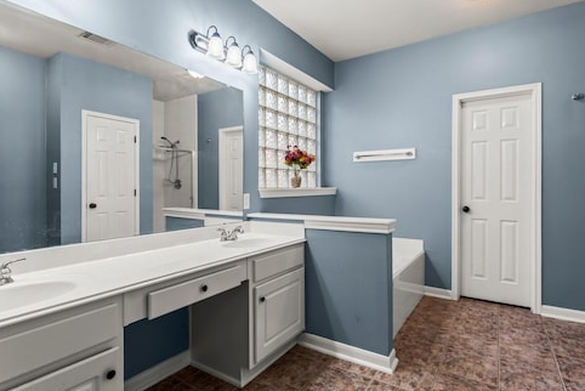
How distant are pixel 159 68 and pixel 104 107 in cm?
42

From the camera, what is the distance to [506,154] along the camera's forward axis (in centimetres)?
288

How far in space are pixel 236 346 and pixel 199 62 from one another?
1781 mm

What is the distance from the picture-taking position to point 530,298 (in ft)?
9.13

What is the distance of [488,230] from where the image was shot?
2.99 m

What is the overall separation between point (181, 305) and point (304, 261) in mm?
989

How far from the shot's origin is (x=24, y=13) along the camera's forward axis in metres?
1.29

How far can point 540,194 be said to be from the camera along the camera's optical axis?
8.84 feet

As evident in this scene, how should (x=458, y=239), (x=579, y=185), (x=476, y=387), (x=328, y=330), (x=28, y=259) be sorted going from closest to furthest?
(x=28, y=259) → (x=476, y=387) → (x=328, y=330) → (x=579, y=185) → (x=458, y=239)

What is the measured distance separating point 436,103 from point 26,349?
11.2 feet

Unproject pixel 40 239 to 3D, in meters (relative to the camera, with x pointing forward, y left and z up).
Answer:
(1.38, 1.09, -0.19)

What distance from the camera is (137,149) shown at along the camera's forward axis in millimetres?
1712

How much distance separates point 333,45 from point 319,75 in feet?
1.10

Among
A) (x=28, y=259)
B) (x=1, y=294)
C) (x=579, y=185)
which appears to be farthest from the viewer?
(x=579, y=185)

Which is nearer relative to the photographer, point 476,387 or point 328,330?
point 476,387

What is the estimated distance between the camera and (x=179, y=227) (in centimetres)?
200

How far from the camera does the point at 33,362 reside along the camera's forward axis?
36.8 inches

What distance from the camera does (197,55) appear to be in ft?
6.65

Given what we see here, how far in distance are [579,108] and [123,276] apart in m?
3.47

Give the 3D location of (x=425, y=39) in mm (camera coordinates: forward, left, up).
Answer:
(3146, -1368, 1609)

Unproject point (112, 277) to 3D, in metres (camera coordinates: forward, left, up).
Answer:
(1.27, 0.72, -0.33)

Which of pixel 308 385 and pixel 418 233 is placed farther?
pixel 418 233

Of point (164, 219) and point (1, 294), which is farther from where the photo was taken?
point (164, 219)
